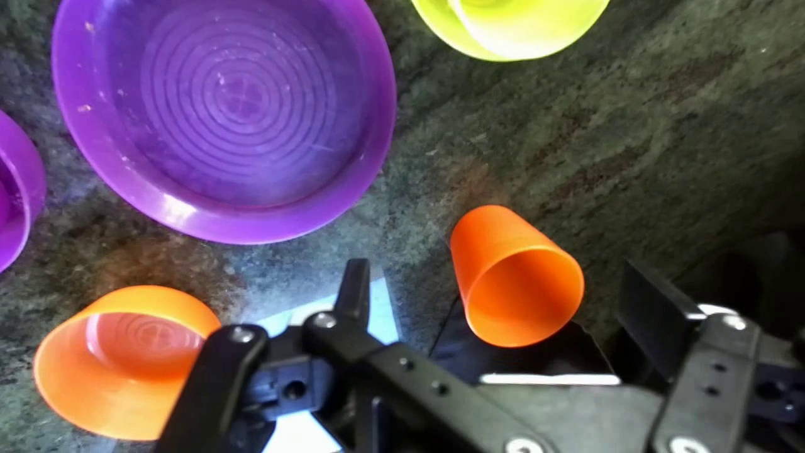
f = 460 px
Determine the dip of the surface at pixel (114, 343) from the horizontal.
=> 8 degrees
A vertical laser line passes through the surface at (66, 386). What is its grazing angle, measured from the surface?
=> 14 degrees
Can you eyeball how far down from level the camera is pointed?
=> 61 degrees
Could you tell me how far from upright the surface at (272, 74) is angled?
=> 89 degrees
